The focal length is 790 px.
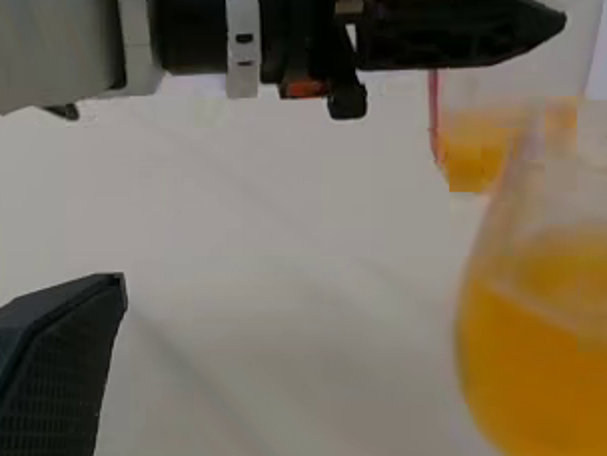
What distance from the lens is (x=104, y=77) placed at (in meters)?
0.256

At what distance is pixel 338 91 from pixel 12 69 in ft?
0.343

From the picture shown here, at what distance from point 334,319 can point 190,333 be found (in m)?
0.073

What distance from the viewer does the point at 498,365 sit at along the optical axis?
182mm

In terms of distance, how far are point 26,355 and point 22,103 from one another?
18.9cm

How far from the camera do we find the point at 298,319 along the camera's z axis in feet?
1.284

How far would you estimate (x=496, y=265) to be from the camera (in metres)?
0.182

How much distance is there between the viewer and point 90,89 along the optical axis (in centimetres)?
25.5

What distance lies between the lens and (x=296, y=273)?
43.0cm

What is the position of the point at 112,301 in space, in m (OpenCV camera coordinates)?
(-0.024, 0.009, 0.098)

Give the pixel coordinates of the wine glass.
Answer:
(594,345)

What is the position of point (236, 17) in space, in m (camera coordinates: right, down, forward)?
(-0.020, -0.064, 0.239)

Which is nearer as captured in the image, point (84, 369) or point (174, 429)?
point (84, 369)

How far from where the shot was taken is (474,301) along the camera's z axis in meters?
0.187

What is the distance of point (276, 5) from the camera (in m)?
0.242

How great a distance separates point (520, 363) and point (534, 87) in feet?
0.453

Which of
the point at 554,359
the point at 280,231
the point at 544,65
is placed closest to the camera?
the point at 554,359

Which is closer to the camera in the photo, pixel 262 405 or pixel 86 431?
pixel 86 431
